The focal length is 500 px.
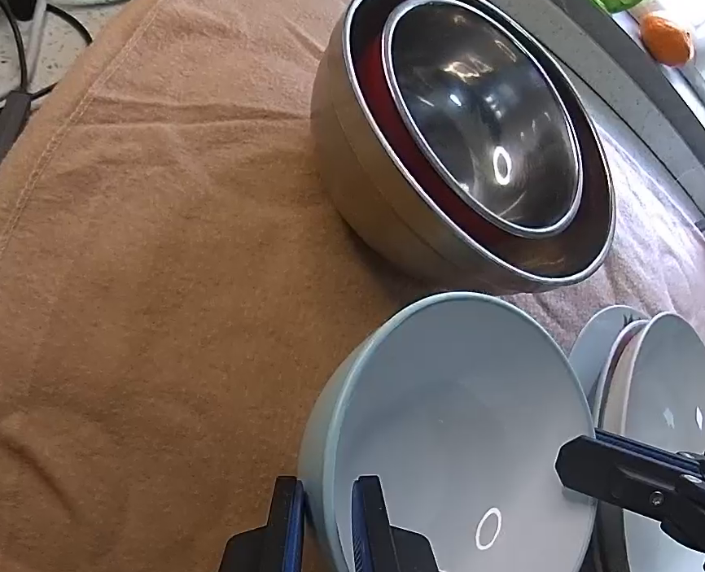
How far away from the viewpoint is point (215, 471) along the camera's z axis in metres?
0.156

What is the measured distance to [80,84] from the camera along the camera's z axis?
172 mm

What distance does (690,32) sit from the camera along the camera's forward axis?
1.717ft

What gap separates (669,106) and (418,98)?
1.686ft

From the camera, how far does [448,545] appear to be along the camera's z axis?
154 millimetres

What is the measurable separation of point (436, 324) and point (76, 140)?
0.488 ft

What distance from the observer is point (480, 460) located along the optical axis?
166 millimetres

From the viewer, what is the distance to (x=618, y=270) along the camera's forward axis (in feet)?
1.066

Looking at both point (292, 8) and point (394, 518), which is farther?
point (292, 8)

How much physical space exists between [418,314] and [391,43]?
0.098 m

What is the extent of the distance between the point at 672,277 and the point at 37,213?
466mm

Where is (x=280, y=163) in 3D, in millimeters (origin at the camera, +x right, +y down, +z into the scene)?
(-30, -53, 211)

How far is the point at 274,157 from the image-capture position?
0.211 metres

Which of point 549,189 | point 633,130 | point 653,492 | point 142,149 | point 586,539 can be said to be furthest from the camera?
point 633,130

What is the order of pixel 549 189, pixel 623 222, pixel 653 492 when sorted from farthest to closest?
pixel 623 222 > pixel 549 189 > pixel 653 492

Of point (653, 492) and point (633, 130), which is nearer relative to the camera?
point (653, 492)

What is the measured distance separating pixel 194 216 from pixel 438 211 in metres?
0.092

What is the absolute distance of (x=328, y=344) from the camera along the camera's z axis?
0.636 feet

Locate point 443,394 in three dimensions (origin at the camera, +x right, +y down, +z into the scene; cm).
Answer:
(3.0, 3.5, 16.2)

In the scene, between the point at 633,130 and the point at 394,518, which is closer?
the point at 394,518

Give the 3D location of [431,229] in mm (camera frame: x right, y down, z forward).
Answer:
(24, -18, 155)

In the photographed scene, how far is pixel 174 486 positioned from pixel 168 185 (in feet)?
0.368

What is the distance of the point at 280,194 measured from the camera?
8.15 inches
